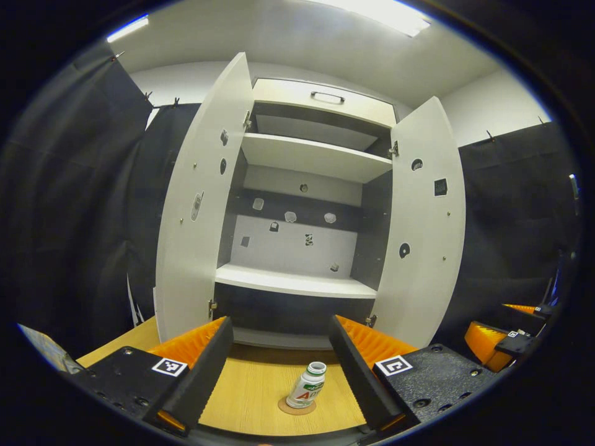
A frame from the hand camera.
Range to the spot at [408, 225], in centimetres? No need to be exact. The distance from the camera to the spot at [408, 225] is 45 centimetres.
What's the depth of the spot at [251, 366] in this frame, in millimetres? The spot at [251, 366] lies at roughly 469 millimetres from the camera.
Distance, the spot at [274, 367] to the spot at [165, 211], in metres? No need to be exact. Taking depth into account, the spot at [274, 367] and the spot at [165, 211] are 0.63 metres apart.
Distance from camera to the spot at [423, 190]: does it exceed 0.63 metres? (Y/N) N
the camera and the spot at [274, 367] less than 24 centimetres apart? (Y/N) N
